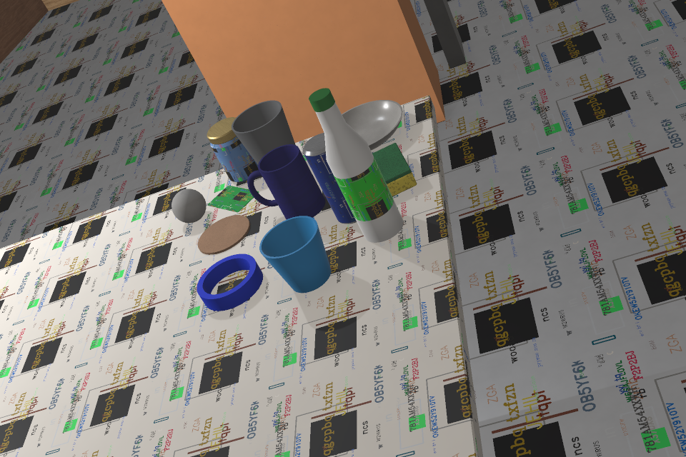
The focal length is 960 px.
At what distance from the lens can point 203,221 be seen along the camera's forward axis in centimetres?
159.0

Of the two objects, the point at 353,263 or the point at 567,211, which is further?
the point at 567,211

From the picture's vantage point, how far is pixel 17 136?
4.09 meters

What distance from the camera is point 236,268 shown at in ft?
4.69

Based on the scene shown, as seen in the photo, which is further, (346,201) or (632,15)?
(632,15)

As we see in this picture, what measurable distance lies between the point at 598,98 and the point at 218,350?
1592 mm

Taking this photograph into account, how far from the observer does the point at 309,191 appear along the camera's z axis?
1.45 m

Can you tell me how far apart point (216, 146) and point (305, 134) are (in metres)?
1.21

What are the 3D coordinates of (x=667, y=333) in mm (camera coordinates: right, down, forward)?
(617, 199, 1830)

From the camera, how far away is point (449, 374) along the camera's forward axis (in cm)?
109.1

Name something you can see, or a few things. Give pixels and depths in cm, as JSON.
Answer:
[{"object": "cup", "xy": [264, 134], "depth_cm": 152.9}, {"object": "bottle", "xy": [356, 172], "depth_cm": 127.8}]

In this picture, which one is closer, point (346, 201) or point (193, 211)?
point (346, 201)

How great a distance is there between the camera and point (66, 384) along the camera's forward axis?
138.0 centimetres

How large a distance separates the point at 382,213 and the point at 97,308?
50.1 centimetres

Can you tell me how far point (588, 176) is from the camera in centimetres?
230.2

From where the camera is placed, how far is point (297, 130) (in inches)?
109.90

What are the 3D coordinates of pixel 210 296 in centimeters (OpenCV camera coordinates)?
(-18.8, 9.7, 136.4)

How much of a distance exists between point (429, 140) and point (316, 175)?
0.23m
